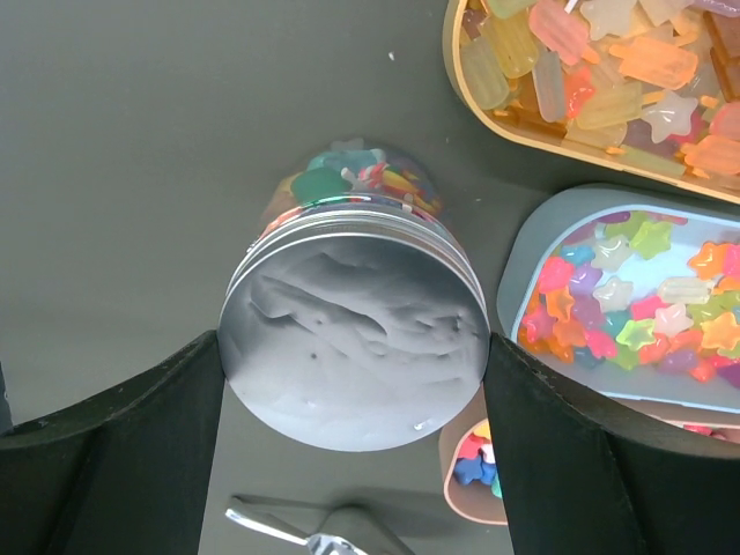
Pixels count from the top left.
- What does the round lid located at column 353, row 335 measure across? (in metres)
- approx. 0.081 meters
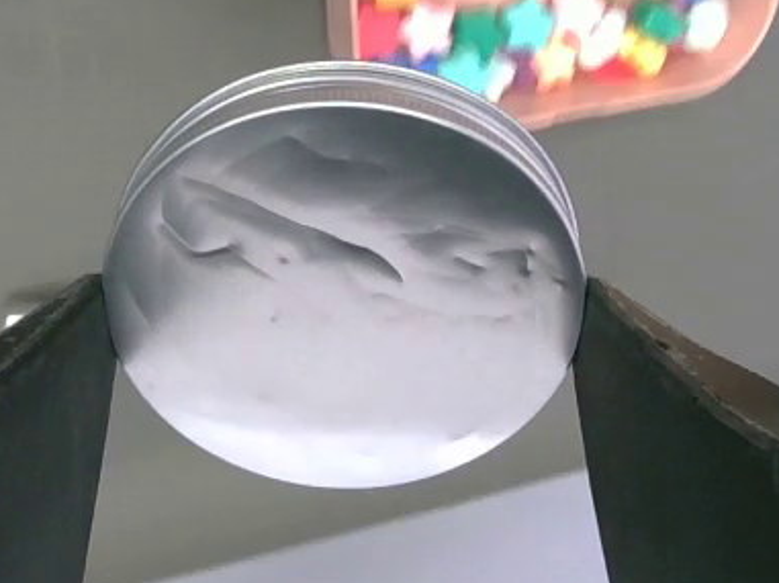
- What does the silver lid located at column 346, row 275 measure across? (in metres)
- approx. 0.081 meters
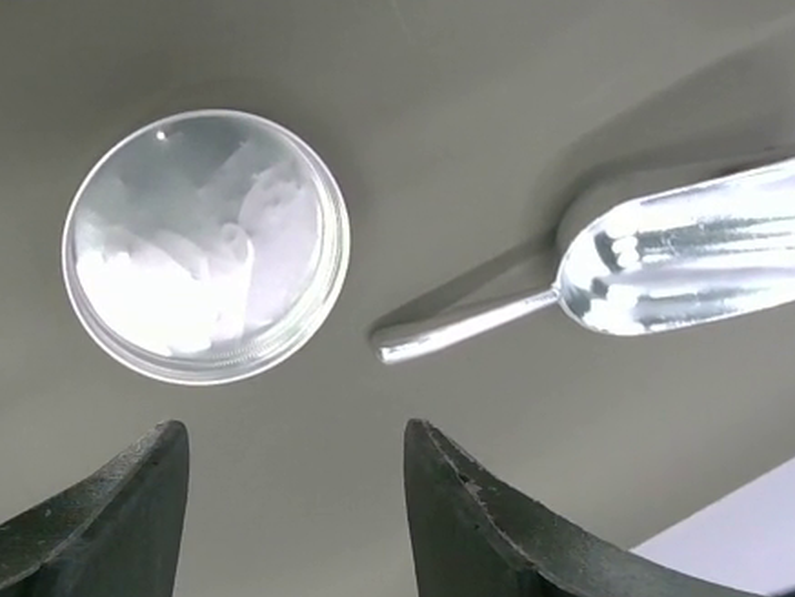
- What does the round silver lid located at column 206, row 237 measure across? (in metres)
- approx. 0.089 meters
